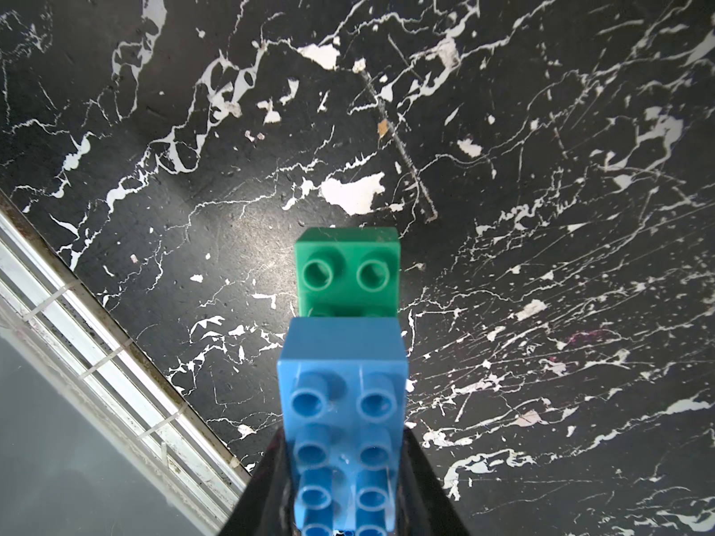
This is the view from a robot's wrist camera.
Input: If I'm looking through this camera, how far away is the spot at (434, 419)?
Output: 250 millimetres
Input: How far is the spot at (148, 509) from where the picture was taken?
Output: 316 millimetres
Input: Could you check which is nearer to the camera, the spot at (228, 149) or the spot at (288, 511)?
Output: The spot at (288, 511)
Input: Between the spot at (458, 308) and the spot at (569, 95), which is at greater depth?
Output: The spot at (458, 308)
